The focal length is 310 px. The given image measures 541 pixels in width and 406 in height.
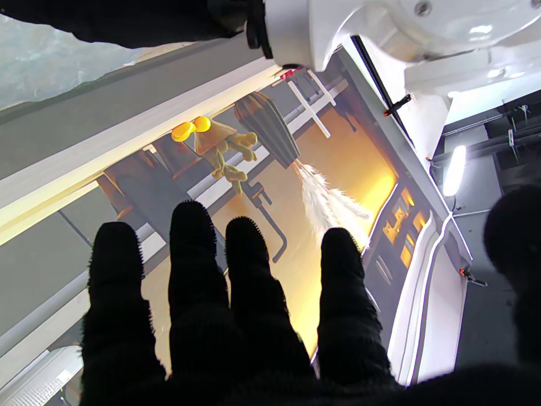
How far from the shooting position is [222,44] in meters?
0.71

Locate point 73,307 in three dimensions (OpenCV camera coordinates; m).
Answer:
(-0.258, 0.136, 0.396)

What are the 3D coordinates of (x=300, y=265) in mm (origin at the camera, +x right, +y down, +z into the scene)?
(64, 135, 663)

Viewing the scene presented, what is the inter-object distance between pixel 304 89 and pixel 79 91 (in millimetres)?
560

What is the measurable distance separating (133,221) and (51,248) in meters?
0.11

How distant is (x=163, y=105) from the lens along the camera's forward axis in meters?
0.57

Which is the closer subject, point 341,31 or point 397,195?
point 341,31

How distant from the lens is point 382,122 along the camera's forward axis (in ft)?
3.61

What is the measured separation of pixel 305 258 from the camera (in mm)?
679

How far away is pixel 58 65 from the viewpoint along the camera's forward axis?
39.3 cm

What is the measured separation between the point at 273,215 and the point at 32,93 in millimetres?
447

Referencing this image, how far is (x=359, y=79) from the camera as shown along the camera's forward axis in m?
1.08

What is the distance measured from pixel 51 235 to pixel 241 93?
1.555 ft

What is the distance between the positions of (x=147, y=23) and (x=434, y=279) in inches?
44.58

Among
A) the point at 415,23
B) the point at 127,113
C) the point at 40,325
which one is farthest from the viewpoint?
the point at 127,113

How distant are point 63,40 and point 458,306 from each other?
4.307 ft

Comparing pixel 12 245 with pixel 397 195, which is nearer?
pixel 12 245

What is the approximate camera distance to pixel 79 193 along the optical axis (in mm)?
438

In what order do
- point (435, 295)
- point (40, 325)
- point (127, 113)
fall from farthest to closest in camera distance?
1. point (435, 295)
2. point (127, 113)
3. point (40, 325)

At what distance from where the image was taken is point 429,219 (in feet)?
3.76

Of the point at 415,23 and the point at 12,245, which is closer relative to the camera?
the point at 415,23

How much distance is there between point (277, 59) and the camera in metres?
0.18

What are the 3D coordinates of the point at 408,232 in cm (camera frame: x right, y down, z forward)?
(45.3, 9.5, 101.9)
